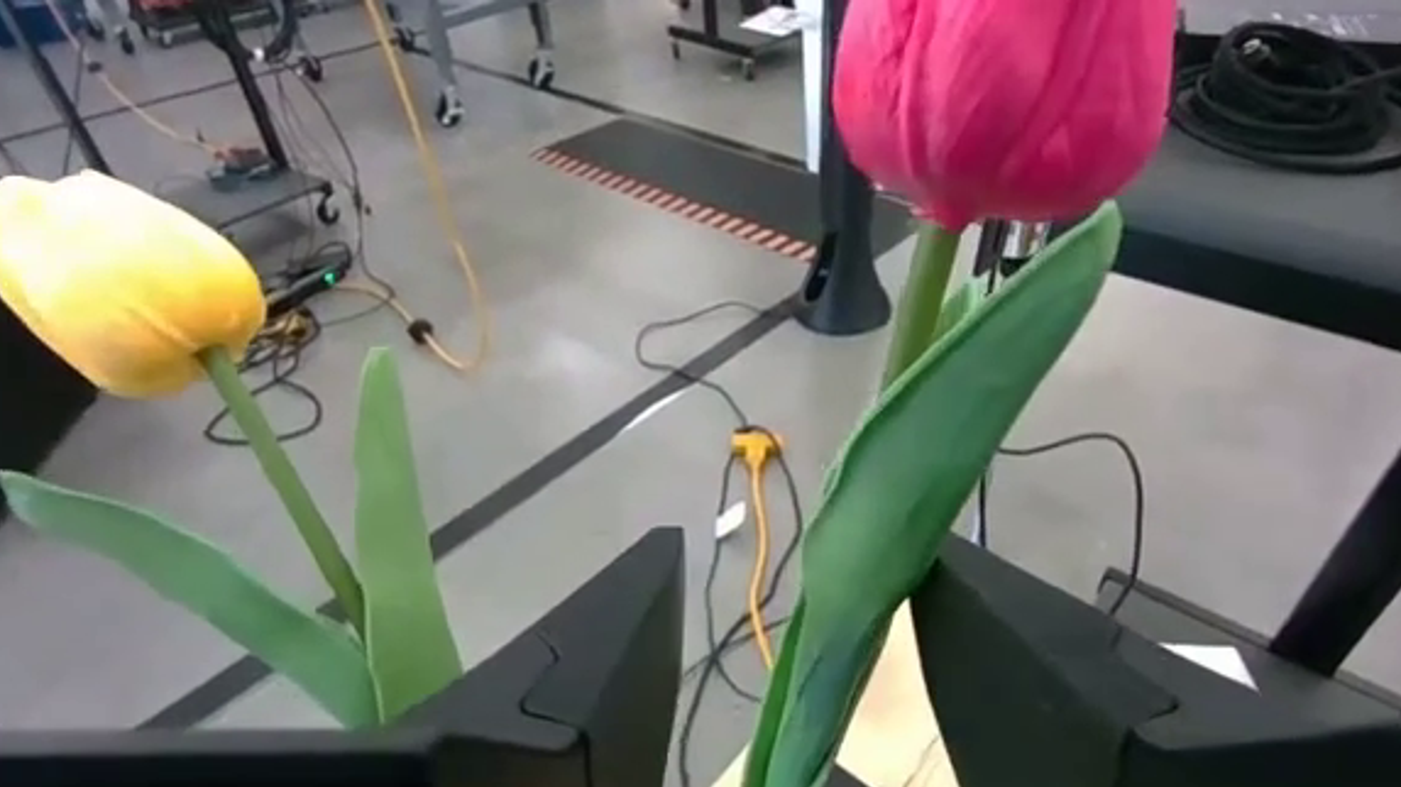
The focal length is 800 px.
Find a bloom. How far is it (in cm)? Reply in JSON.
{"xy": [1001, 98], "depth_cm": 8.0}
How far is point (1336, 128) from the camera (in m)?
0.438
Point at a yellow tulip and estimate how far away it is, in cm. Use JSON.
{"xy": [111, 282], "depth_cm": 13.3}
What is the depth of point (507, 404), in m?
1.921
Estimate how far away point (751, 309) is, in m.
2.187
